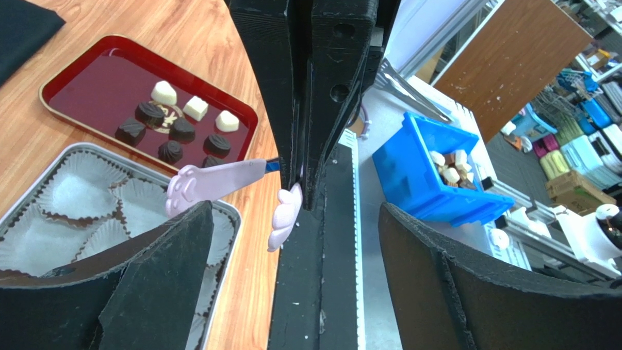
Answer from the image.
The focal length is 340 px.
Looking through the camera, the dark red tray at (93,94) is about 0.409 meters away.
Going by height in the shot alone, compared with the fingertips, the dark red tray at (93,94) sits higher.
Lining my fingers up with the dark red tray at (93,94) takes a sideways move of 0.251 meters left.
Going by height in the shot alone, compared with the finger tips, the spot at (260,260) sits lower.
